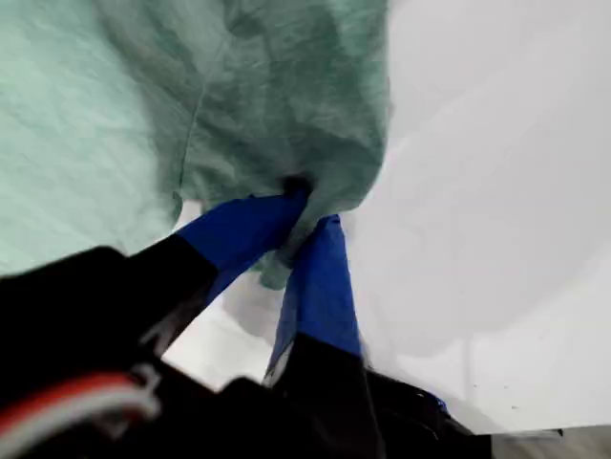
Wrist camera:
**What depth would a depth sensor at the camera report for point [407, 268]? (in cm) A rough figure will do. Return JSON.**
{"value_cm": 19}

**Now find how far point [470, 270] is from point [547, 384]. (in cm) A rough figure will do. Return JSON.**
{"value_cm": 8}

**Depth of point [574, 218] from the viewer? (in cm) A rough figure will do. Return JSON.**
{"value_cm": 15}

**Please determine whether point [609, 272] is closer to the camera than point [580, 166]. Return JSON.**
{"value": false}

